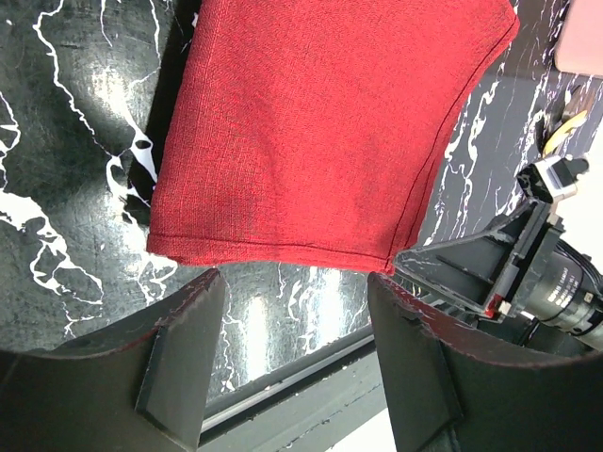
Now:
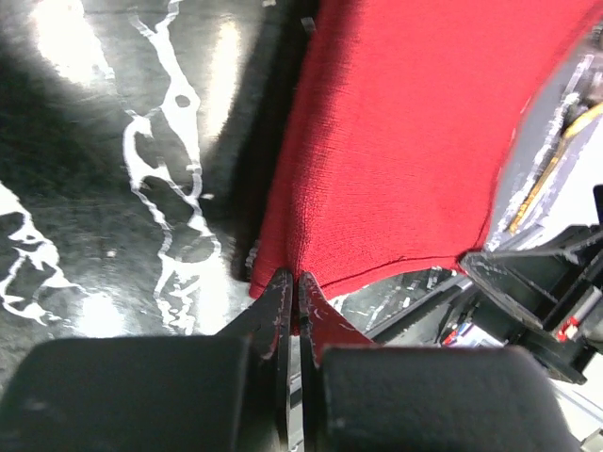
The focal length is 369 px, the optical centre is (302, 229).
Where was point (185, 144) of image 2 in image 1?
[147, 171]
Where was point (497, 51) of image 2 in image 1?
[417, 85]
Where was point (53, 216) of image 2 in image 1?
[61, 219]
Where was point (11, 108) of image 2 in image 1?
[35, 154]
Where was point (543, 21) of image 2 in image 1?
[464, 57]
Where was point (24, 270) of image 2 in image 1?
[44, 254]
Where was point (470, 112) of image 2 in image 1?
[404, 135]
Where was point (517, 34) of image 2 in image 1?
[437, 70]
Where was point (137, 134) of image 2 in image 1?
[113, 166]
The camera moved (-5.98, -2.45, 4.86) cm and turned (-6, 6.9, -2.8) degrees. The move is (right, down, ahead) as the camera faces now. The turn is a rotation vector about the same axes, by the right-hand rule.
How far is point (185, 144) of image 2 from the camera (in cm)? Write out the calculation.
Same point in image 1: (147, 171)
Lens distortion: small
With the camera's turn undone = (147, 171) rotated by (6, -6.9, 2.8) degrees = (91, 116)
Parallax in x = 91 − 185 = -94 px
Pixels from centre = 91 − 302 = -211 px
Depth = (focal length × move right − pixels from centre × move ahead) ÷ parallax = (369 × (-5.98) − (-211) × 4.86) ÷ (-94) = (-2206.62 − (-1025.46)) ÷ (-94) = -1181.16 ÷ (-94) = 12.6 cm
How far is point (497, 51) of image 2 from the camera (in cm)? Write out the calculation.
Same point in image 1: (417, 85)
Lens distortion: small
With the camera's turn undone = (417, 85) rotated by (6, -6.9, 2.8) degrees = (382, 49)
Parallax in x = 382 − 497 = -115 px
Pixels from centre = 382 − 302 = 80 px
Depth = (focal length × move right − pixels from centre × move ahead) ÷ parallax = (369 × (-5.98) − 80 × 4.86) ÷ (-115) = (-2206.62 − 388.8) ÷ (-115) = -2595.42 ÷ (-115) = 22.6 cm
